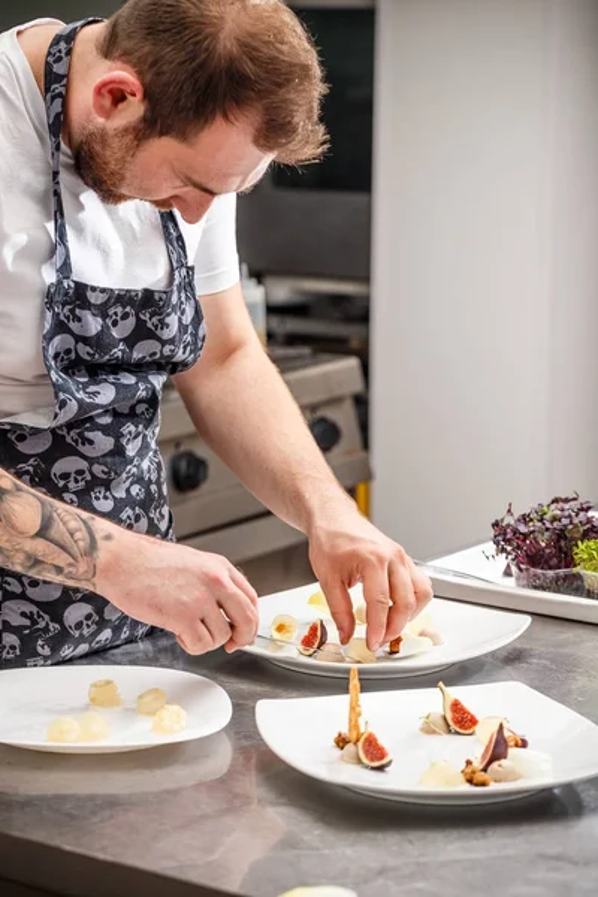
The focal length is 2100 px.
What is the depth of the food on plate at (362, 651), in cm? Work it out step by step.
Endpoints: (345, 653), (375, 653)
True span ≈ 2.8 cm
Span in the image = 375 - 345 = 30 px
Depth = focal length * true span / span in the image = 2100 * 2.8 / 30 = 196.0 cm
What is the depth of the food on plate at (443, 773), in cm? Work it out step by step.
Endpoints: (420, 779), (464, 779)
True span ≈ 3.5 cm
Span in the image = 464 - 420 = 44 px
Depth = focal length * true span / span in the image = 2100 * 3.5 / 44 = 167.0 cm
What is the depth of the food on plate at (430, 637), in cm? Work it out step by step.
Endpoints: (417, 632), (442, 642)
True span ≈ 2.6 cm
Span in the image = sqrt((442 - 417)^2 + (642 - 632)^2) = 27 px
Depth = focal length * true span / span in the image = 2100 * 2.6 / 27 = 202.2 cm
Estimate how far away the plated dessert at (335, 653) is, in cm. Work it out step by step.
Endpoints: (260, 614), (442, 642)
True span ≈ 17.7 cm
Span in the image = sqrt((442 - 260)^2 + (642 - 614)^2) = 184 px
Depth = focal length * true span / span in the image = 2100 * 17.7 / 184 = 202.0 cm
